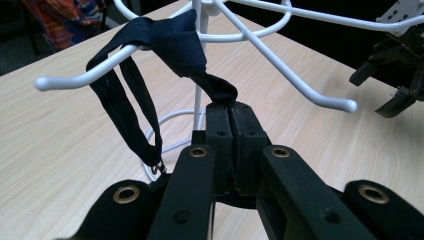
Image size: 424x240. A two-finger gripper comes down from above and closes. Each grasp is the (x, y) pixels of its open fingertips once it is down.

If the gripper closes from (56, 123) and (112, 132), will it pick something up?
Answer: Yes

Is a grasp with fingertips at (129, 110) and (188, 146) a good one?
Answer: No

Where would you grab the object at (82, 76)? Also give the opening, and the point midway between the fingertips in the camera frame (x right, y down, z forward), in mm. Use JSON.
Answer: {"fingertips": [[74, 105], [108, 139]], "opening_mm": 28, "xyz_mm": [-56, 1, 100]}

